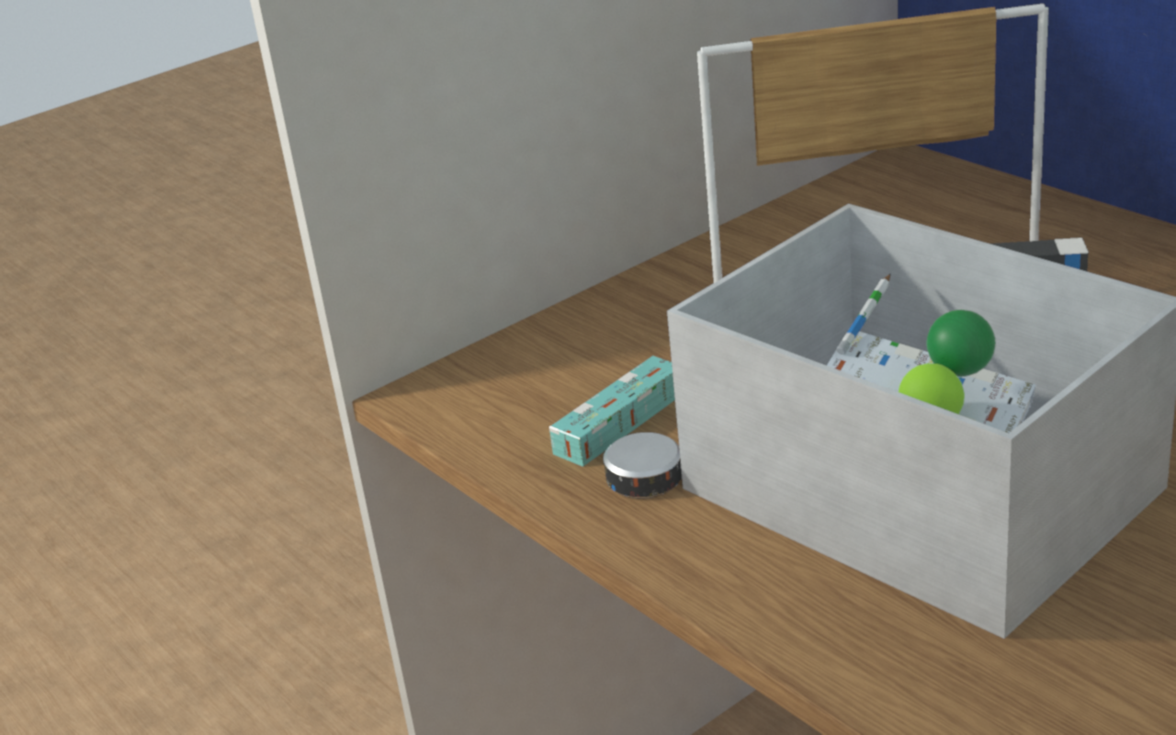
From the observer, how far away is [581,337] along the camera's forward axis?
2045 mm

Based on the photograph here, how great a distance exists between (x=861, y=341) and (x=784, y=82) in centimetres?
32.3

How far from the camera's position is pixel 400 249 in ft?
6.357

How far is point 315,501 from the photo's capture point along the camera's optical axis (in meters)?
3.370

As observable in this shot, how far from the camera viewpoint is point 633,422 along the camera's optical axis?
1.839 metres

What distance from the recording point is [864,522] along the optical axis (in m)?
1.545

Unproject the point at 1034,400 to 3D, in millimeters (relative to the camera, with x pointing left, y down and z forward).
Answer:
(-478, 35, 1713)

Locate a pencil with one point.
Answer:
(863,315)

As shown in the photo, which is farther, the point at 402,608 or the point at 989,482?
the point at 402,608

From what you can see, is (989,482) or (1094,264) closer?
(989,482)

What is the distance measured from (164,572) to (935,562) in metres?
2.085

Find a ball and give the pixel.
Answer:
[961,342]

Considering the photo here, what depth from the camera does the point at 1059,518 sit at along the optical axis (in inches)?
58.34

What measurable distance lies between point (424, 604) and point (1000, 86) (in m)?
1.089

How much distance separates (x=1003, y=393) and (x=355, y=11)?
0.819m

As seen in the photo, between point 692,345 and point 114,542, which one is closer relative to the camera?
point 692,345

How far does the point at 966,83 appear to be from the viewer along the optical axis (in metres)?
1.817

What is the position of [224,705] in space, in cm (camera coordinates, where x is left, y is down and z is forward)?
(64.6, 60.0, 284.3)

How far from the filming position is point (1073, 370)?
65.31 inches
